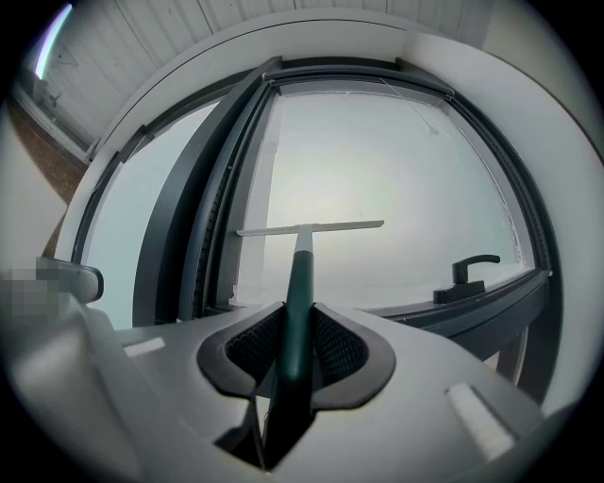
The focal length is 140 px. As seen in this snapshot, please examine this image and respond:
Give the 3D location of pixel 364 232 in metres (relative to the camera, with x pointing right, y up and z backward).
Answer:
(0.100, 0.010, -0.223)

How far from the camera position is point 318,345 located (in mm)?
89

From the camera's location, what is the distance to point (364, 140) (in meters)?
0.294

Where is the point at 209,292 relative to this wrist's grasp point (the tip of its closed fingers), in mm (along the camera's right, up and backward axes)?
(-119, -19, -56)

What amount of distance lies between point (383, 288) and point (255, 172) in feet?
1.086

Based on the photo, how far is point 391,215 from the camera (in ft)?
0.744

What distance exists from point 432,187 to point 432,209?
6.2 cm

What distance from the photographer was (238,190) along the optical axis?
227 mm

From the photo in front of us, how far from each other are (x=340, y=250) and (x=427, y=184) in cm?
25.0

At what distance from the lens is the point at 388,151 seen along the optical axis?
275mm

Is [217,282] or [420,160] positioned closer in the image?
[217,282]

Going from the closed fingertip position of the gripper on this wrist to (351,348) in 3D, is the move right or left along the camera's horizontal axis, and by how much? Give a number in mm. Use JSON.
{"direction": "right", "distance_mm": 31}

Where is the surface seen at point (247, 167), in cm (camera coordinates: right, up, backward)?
(-11.2, 14.2, -25.5)

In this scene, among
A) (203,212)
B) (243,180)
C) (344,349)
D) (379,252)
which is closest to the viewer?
(344,349)

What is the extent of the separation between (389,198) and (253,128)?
337mm

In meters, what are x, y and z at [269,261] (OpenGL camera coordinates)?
(-0.056, -0.038, -0.226)

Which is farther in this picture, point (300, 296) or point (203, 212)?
point (203, 212)

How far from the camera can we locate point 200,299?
0.487ft

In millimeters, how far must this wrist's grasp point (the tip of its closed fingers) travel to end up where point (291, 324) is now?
16

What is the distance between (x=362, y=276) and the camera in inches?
7.96

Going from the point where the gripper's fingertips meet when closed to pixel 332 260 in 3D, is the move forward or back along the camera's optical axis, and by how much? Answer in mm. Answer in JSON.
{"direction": "forward", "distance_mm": 109}

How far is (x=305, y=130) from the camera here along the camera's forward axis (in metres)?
0.326

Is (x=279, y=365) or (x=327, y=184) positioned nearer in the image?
(x=279, y=365)

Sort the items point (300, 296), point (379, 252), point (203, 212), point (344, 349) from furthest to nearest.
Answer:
point (379, 252)
point (203, 212)
point (300, 296)
point (344, 349)

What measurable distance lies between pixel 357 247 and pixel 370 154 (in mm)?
224

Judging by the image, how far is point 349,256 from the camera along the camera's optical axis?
0.215 metres

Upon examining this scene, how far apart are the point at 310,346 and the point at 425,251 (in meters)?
0.239
